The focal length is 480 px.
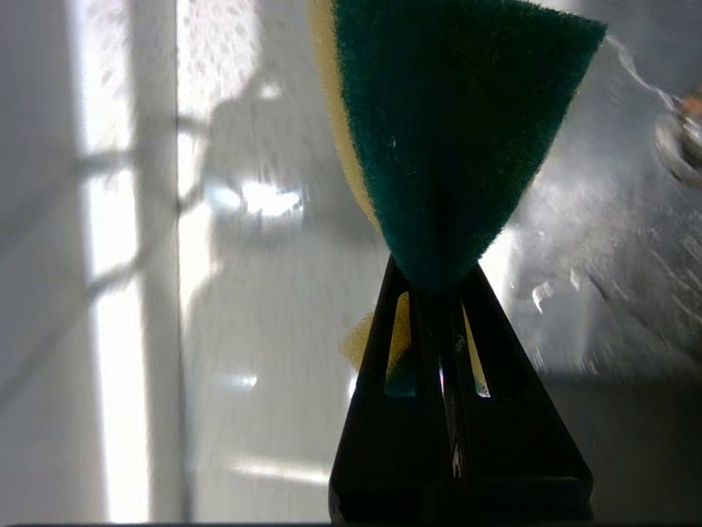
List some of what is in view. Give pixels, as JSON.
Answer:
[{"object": "sponge", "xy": [450, 124]}]

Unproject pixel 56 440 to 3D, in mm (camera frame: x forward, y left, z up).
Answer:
(174, 103, -62)

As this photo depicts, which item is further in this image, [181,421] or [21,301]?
[181,421]

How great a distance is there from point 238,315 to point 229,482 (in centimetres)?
9.5

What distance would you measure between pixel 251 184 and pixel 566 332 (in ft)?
1.27

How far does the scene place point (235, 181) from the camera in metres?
0.19

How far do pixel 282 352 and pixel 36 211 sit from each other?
11.0 cm

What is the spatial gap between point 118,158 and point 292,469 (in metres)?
0.17

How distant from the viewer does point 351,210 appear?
0.20 metres

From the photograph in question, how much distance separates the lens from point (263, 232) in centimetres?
20.1

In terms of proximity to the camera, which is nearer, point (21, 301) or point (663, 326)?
point (21, 301)

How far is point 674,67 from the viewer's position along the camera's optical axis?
15.19 inches

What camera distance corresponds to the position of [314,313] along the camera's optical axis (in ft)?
0.70

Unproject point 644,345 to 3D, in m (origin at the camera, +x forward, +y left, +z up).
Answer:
(0.468, -0.307, -0.086)

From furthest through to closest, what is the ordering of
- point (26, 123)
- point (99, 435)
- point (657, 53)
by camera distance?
point (657, 53)
point (99, 435)
point (26, 123)

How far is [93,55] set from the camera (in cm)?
14.3

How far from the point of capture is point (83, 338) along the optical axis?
16.7 centimetres

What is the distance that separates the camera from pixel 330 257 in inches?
8.11
